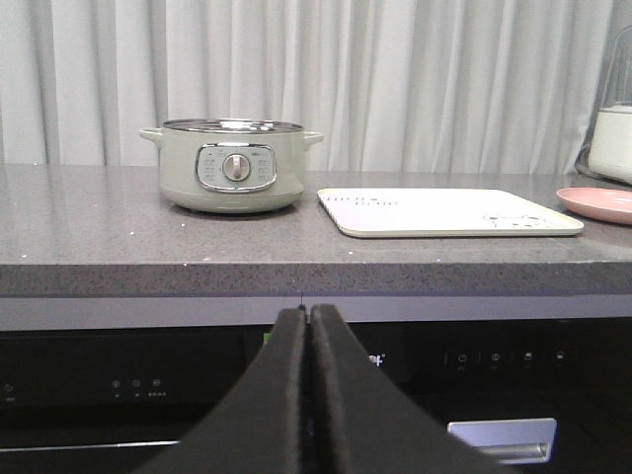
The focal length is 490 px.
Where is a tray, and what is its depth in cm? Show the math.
Location: (449, 209)
Opposite edges: (328, 213), (561, 213)
Span in the image = 561 − 328 = 233 px
True span ≈ 38.1 cm
Depth = focal length × true span ÷ span in the image = 490 × 38.1 ÷ 233 = 80.1 cm
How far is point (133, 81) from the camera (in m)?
1.108
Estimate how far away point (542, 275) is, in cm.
61.4
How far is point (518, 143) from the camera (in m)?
1.239
